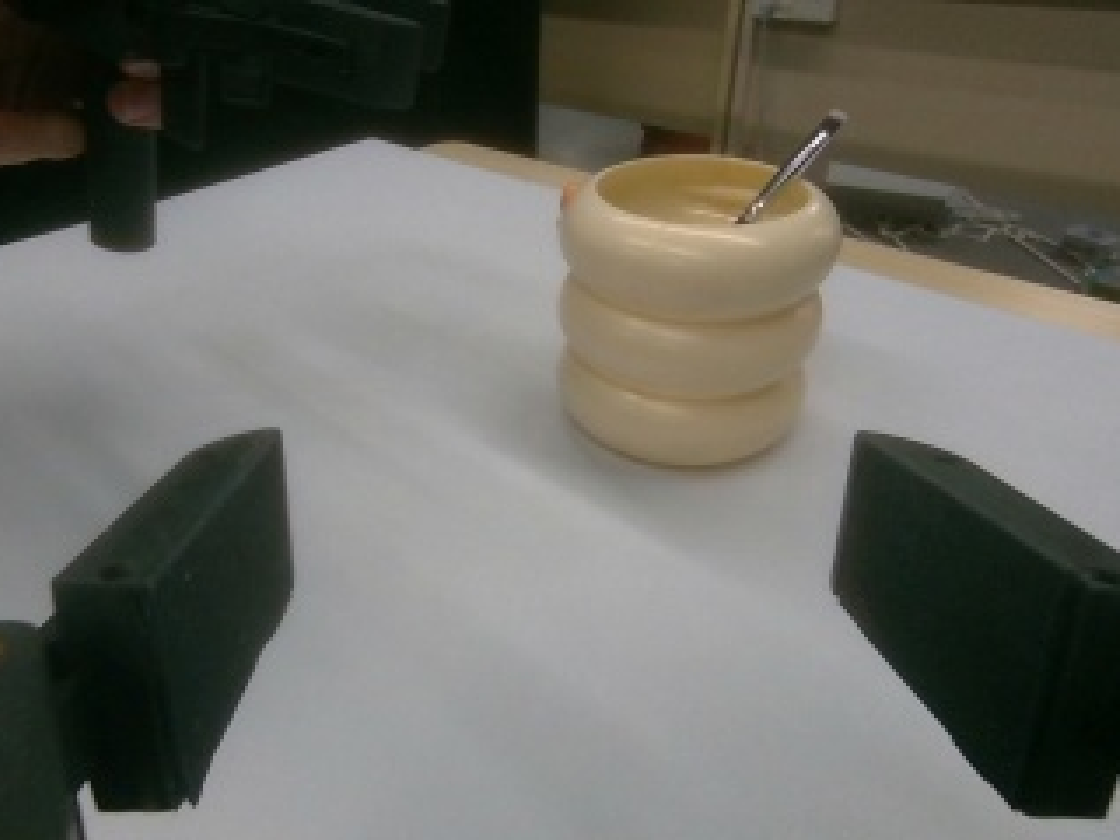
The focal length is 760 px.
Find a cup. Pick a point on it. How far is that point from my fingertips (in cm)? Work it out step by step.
Where the fingertips would meet: at (552, 463), depth ≈ 11.2 cm
Cup: at (691, 306), depth ≈ 25.6 cm
Ahead = object depth - fingertip depth = 25.6 - 11.2 = 14.4 cm
Right of the fingertips ≈ 5.8 cm
Down from the fingertips ≈ -4.5 cm
Total distance = √(ahead² + right² + down²) = √(14.4² + 5.8² + (-4.5)²) = 16.2 cm
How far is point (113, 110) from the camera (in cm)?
25.4
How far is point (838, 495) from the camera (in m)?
0.29
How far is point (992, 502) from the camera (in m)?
0.08
